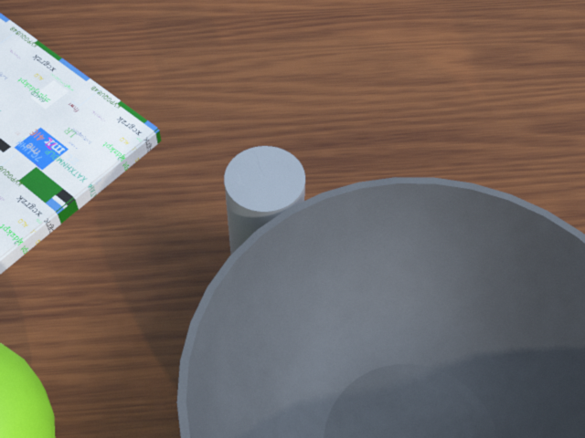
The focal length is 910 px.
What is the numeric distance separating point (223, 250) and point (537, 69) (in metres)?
0.19

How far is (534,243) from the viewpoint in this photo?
35.5 centimetres

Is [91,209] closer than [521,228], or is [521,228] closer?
[521,228]

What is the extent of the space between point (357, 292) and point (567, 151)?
14.2 cm

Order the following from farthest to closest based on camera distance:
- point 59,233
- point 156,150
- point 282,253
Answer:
1. point 156,150
2. point 59,233
3. point 282,253

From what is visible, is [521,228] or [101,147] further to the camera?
[101,147]

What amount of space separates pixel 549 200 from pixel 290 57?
5.97 inches

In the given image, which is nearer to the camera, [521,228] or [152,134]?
[521,228]

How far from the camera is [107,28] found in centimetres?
48.7

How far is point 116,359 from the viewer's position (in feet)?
1.25

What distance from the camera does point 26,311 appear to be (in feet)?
1.29

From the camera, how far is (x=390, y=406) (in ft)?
1.20

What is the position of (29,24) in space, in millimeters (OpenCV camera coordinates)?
(-141, -105, 489)

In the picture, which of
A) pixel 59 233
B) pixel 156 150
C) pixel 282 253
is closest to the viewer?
pixel 282 253

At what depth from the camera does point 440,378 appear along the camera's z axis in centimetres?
37.4

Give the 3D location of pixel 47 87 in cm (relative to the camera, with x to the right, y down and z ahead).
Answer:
(-12.1, -6.5, 45.2)

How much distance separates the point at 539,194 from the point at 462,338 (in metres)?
0.09

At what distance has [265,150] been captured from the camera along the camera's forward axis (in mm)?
360

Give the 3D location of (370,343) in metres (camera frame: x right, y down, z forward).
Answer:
(0.033, 0.052, 0.380)

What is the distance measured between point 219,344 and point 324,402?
57 mm

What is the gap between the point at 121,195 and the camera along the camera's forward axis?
42.8 cm

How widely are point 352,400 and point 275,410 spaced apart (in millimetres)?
33

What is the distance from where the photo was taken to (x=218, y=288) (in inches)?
12.94
